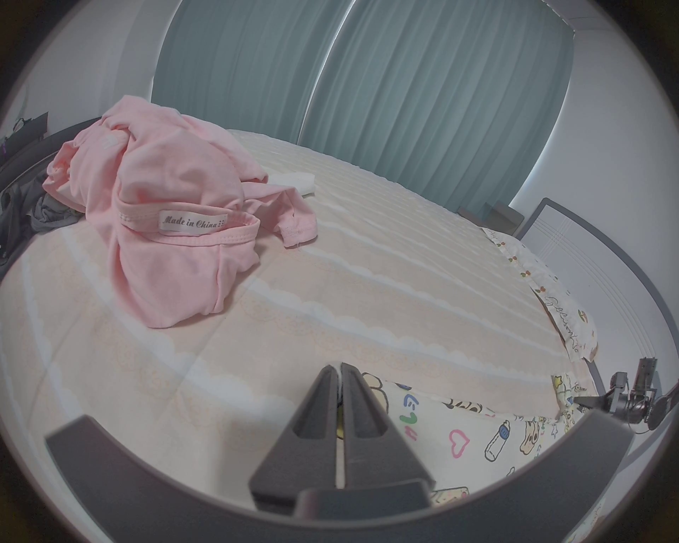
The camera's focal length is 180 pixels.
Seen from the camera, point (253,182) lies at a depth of 157mm.
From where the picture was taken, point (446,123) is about 871mm away.
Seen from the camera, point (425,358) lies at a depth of 142mm.
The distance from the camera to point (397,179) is 1154mm.
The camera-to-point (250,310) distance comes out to 125mm.
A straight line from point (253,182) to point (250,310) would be 121mm long.
